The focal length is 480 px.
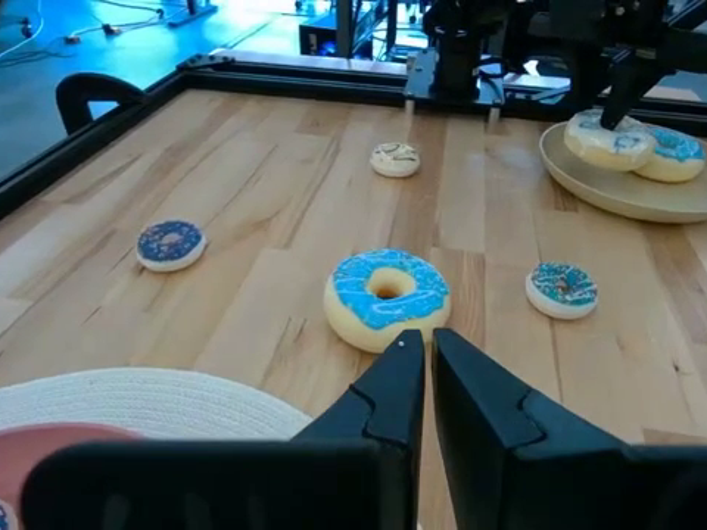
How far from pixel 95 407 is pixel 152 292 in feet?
0.32

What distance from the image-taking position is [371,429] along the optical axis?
6.2 centimetres

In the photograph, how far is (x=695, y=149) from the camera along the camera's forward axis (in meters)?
0.45

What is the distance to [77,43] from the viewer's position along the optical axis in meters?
3.63

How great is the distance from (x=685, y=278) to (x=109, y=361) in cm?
41.5

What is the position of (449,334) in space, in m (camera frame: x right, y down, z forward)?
(0.021, 0.015, 0.102)

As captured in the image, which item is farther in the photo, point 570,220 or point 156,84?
point 156,84

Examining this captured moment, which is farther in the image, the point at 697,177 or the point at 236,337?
the point at 697,177

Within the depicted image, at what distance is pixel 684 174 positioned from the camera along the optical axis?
44.5cm

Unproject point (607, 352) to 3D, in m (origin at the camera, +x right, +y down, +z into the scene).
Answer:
(0.166, 0.057, 0.299)

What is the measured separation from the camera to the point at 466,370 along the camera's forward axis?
81mm

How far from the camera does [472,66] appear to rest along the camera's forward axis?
1.908 ft

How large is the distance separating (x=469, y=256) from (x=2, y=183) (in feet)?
1.34

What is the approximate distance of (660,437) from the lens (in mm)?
251

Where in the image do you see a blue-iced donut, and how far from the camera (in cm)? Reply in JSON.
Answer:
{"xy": [673, 153], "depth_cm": 44.7}

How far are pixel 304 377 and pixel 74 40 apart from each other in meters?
4.29

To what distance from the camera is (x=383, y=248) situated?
0.39 metres

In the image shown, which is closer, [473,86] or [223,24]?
[473,86]
